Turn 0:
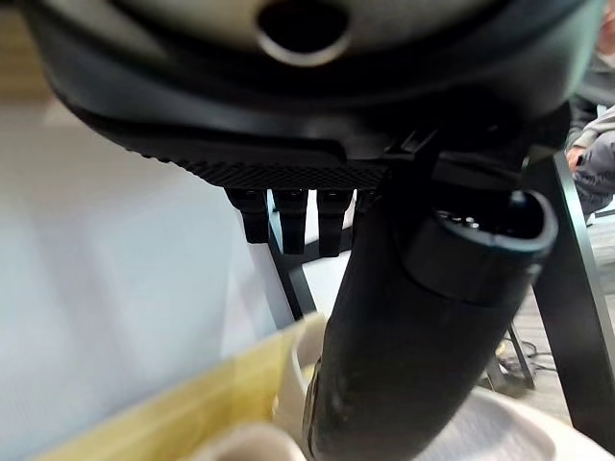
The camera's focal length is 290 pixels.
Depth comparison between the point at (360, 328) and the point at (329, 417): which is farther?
the point at (329, 417)
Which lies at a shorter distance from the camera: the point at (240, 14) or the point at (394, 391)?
the point at (240, 14)
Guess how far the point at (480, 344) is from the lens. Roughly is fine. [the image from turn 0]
6 centimeters
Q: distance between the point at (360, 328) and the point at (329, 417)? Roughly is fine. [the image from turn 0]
4 centimeters
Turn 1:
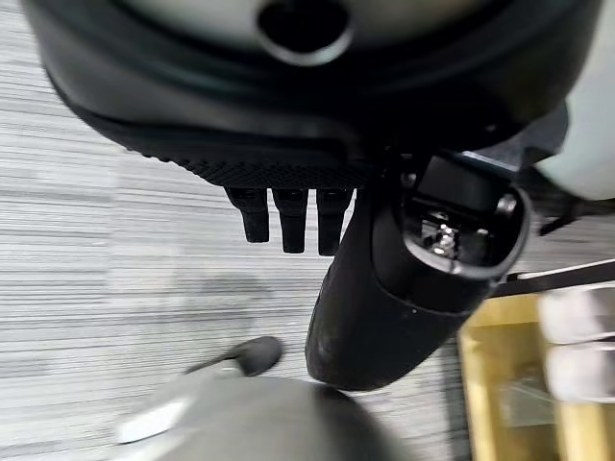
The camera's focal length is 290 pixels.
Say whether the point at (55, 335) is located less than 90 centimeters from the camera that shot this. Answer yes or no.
yes
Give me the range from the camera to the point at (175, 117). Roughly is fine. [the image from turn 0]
5 centimeters
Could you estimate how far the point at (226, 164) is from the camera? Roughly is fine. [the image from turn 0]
7 centimeters
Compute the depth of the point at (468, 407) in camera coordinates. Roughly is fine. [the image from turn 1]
62 centimeters
